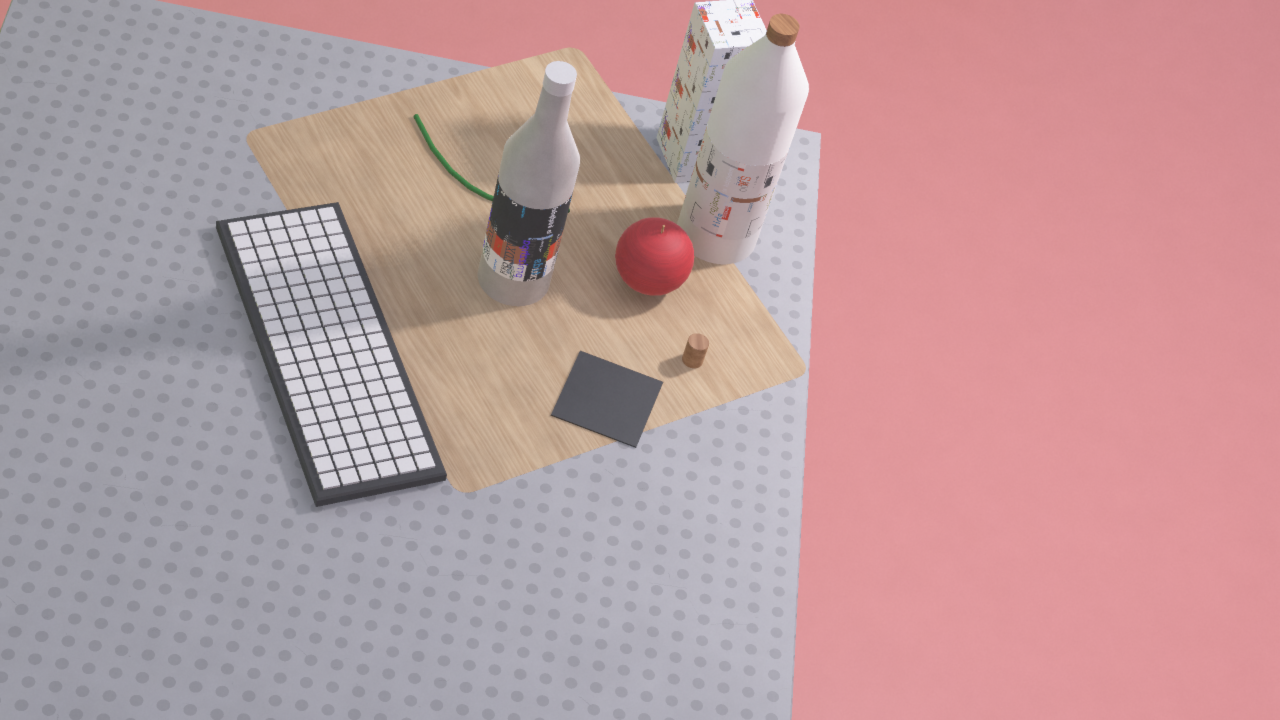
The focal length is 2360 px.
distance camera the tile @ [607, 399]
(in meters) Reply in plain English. The camera is 2.37 meters from the tile @ [607, 399].
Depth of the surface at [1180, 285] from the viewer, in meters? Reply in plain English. Roughly 3.76 meters.
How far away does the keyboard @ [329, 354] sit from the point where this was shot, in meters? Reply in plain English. I'd estimate 2.32 meters.
